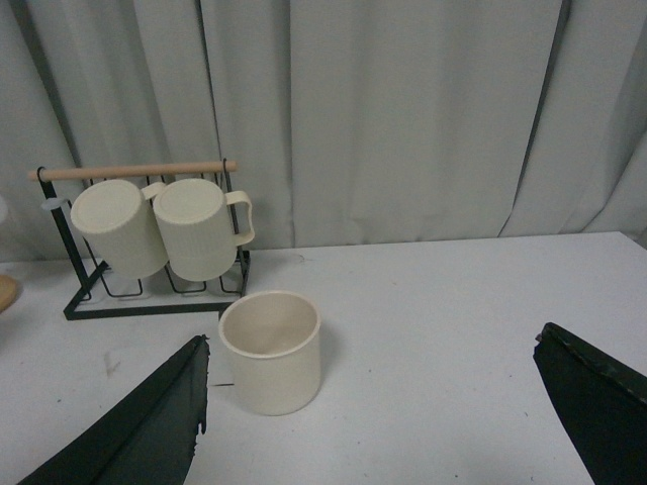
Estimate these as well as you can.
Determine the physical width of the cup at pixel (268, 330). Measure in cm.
That'd be about 8.6 cm.
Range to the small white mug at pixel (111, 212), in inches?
Looks like 16.8 in.
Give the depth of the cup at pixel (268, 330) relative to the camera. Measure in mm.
It's 444 mm away.
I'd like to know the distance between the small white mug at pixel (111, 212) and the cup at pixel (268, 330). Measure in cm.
I get 21.0 cm.
